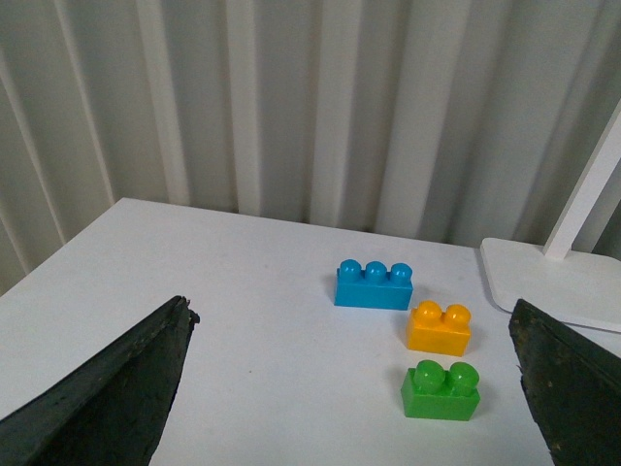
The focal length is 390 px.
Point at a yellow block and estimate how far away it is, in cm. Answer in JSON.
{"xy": [441, 332], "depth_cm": 43.1}
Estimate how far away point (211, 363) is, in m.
0.422
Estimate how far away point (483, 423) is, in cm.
38.0
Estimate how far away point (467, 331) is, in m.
0.430
